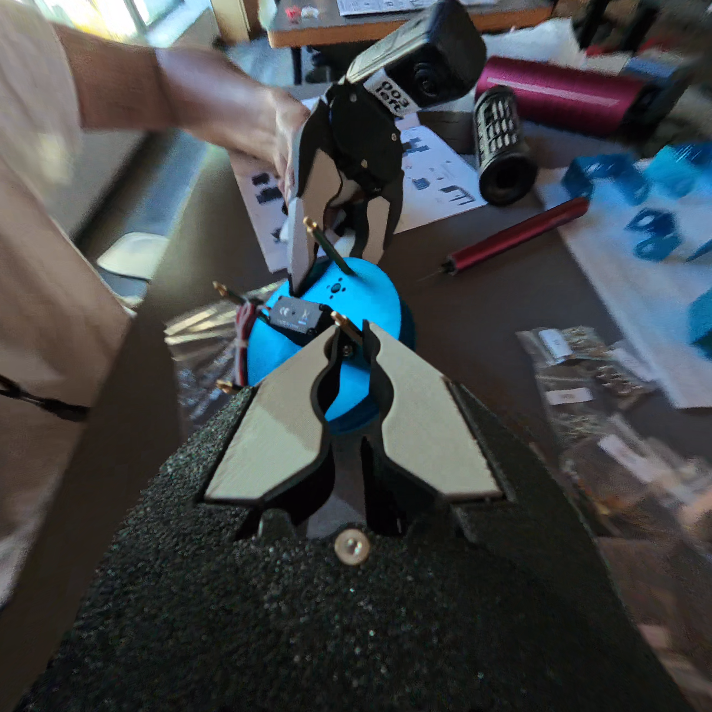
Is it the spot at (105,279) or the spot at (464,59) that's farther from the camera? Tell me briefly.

The spot at (105,279) is the farther one.

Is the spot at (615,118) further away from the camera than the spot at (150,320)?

Yes.

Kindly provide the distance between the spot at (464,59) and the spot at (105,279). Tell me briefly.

About 182 cm, straight-line.

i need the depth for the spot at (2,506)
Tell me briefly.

29 cm.

